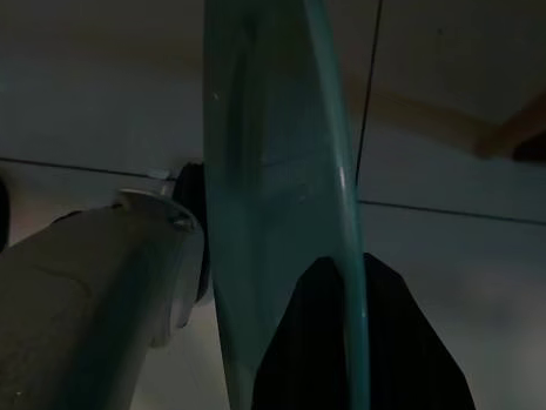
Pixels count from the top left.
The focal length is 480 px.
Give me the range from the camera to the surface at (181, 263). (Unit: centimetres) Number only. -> 25.1
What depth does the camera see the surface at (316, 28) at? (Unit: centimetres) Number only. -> 8.3
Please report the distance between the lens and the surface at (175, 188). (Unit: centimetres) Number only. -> 63.5
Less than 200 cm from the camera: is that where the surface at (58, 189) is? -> yes
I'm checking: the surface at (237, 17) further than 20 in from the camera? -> no
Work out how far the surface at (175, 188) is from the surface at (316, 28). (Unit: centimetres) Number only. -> 56.9
